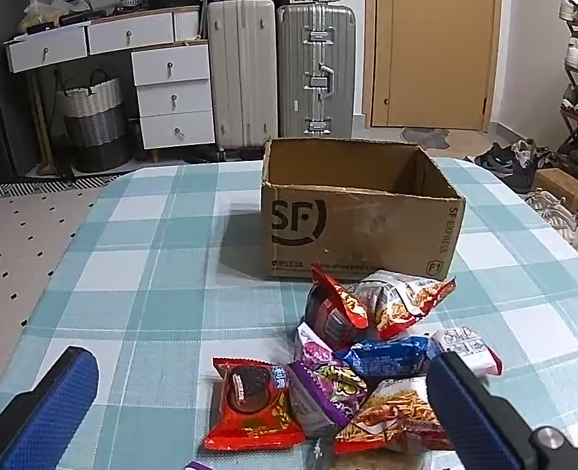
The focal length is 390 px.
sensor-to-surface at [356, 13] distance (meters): 1.92
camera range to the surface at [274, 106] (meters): 1.72
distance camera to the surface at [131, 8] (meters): 1.48
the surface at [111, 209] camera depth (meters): 0.53
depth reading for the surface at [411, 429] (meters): 0.21
